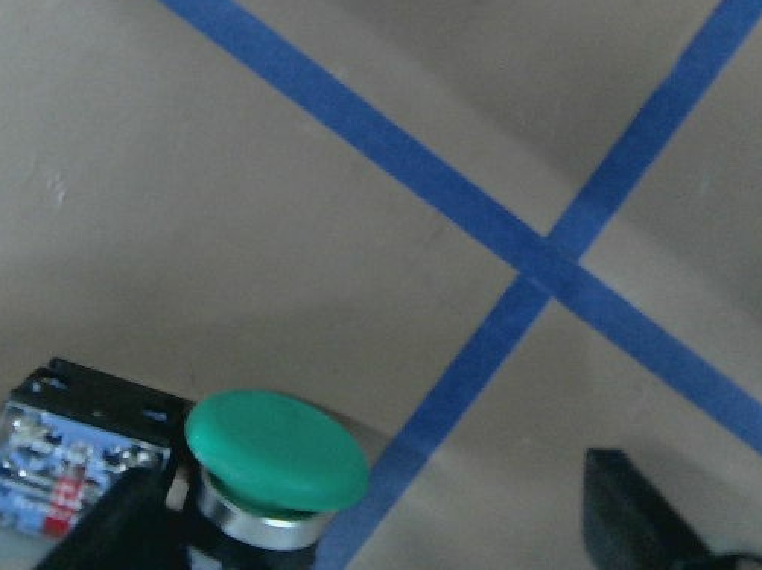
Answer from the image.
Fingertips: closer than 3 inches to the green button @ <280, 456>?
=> yep
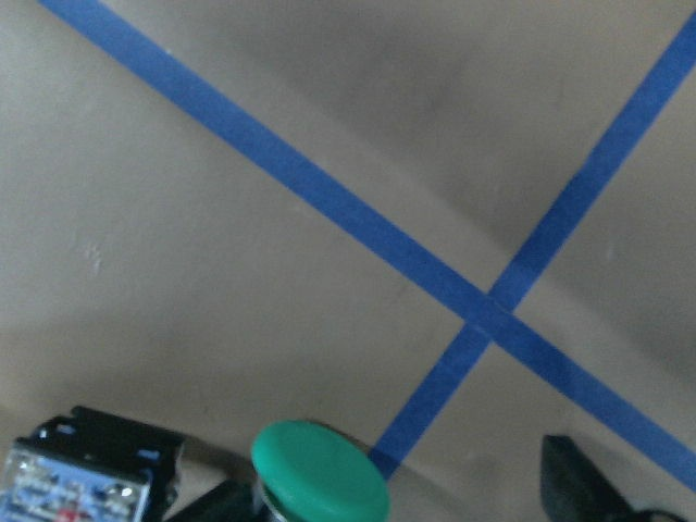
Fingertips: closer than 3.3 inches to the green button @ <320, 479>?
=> yep
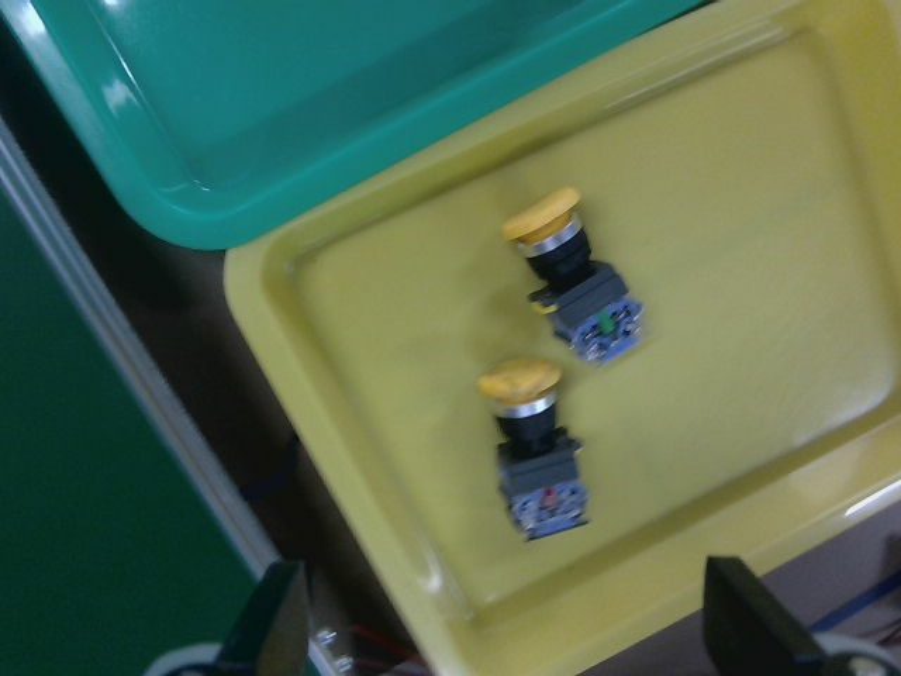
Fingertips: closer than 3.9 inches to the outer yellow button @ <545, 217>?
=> nope
